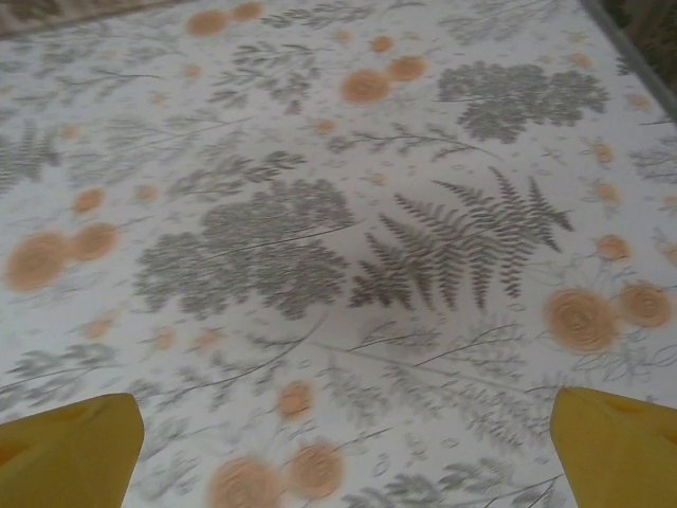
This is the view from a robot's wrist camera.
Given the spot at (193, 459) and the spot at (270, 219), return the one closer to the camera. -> the spot at (193, 459)
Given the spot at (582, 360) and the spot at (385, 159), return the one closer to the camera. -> the spot at (582, 360)
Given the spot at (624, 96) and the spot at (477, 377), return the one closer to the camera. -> the spot at (477, 377)
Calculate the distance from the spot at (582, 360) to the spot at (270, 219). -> around 8.5 inches
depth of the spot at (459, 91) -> around 13.2 inches
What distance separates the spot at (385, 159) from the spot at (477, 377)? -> around 6.5 inches
